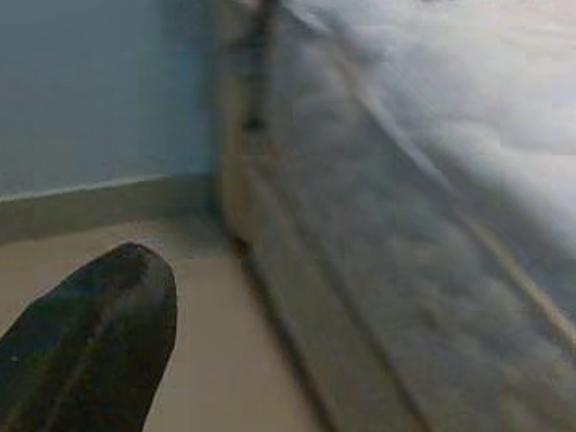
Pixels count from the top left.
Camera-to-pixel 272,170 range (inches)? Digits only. 38.3
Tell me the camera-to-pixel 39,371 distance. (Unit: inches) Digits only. 2.7
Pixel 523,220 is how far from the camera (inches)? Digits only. 17.0
